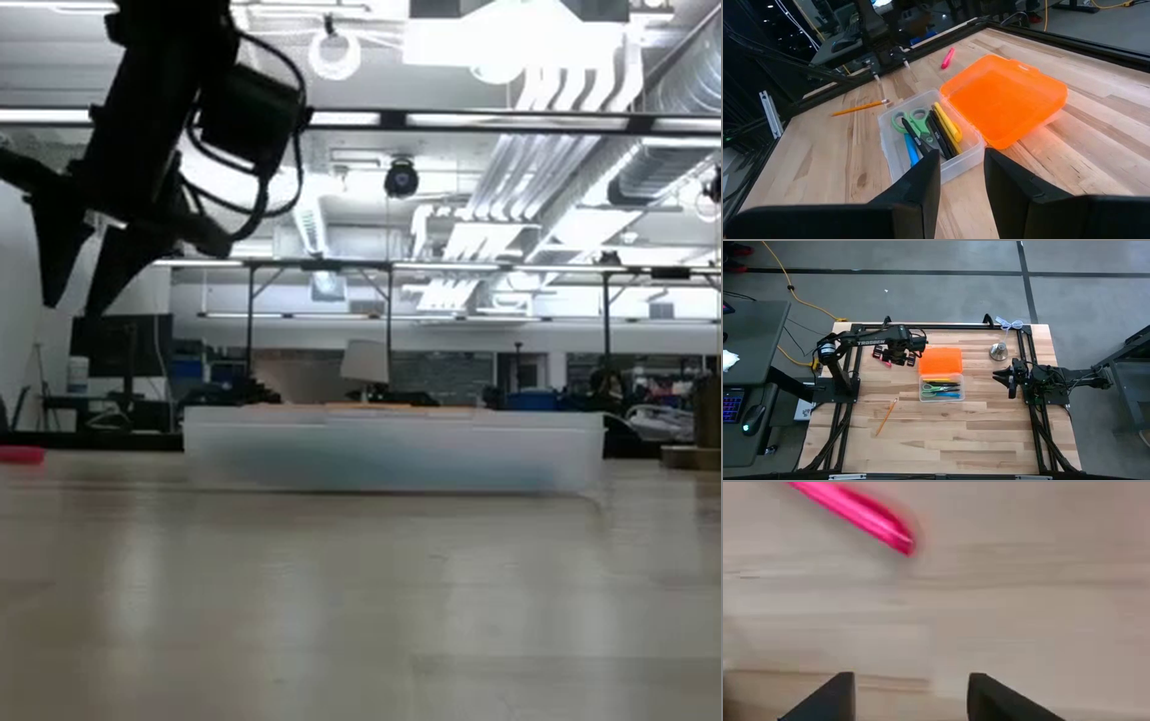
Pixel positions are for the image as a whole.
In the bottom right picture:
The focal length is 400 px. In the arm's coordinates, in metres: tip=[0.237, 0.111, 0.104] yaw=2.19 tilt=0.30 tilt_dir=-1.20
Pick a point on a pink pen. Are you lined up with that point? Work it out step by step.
Pink pen: pixel (812, 484)
Going straight down, the gripper lands at: (961, 607)
Error right in the picture ≈ -0.079 m
Error up in the picture ≈ 0.063 m
Picture right, in the arm's axes = (cos(yaw), sin(yaw)) = (cos(2.19), sin(2.19)) = (-0.580, 0.814)
Picture up, in the arm's axes = (-sin(yaw), cos(yaw)) = (-0.814, -0.580)
Move = error right × picture right + error up × picture up = -0.079 × (-0.580, 0.814) + 0.063 × (-0.814, -0.580) = (-0.005, -0.101) m
Target = tip + move = (0.237, 0.111) + (-0.005, -0.101) = (0.232, 0.010) m
Distance to move = √((-0.005)² + (-0.101)²) = 0.101 m
Lined up (within 0.02 m)? 0.101 ≥ 0.02, so no
